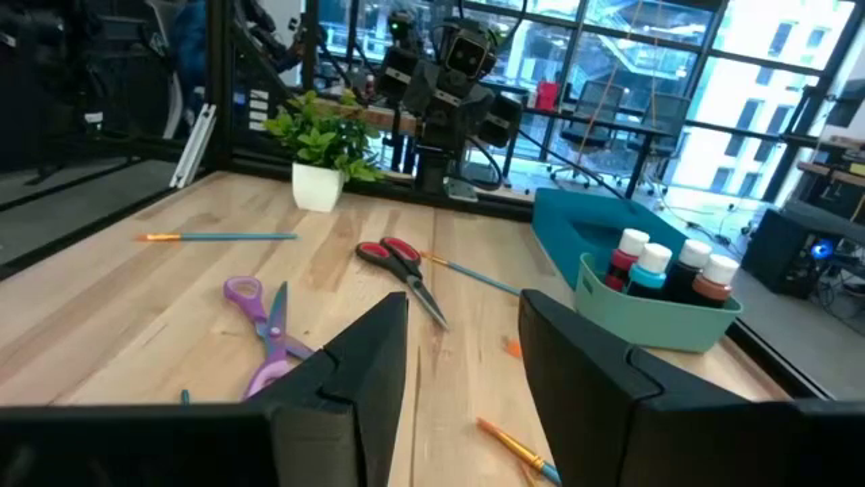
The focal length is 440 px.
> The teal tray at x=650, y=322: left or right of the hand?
right
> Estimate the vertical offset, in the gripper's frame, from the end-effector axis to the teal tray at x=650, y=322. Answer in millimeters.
down 172 millimeters
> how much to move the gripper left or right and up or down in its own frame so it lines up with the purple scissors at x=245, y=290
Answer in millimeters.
left 192 millimeters and down 138 millimeters
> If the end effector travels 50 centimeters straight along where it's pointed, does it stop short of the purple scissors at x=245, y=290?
nope
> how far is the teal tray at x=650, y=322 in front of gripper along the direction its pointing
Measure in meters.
0.284 meters
